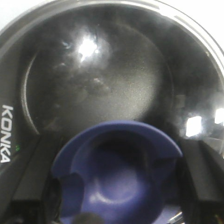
From the viewpoint of this shot, is pixel (195,76) under 100 millimeters away?
A: No
B: Yes

A

Under 400 millimeters from the camera, the lid seen at (109,88)?
A: No
B: Yes

B

How far is it from the lid seen at (109,88) over to pixel (25,122)?
A: 18 millimeters
B: 168 millimeters
C: 38 millimeters
D: 80 millimeters

D

I'd like the distance from the camera to pixel (25,122).
A: 205 millimeters
B: 135 millimeters

A

How far into the scene is pixel (107,28), counting from the camera?
A: 196 millimeters
B: 63 millimeters
C: 111 millimeters

A

Let me know the depth of pixel (132,165).
A: 107 millimeters
B: 46 millimeters
C: 70 millimeters

A

does pixel (182,188) exceed 40 millimeters in distance from the camera
A: No
B: Yes

B

What's the depth of pixel (135,32) in this frame?
A: 281 millimeters
B: 199 millimeters

B

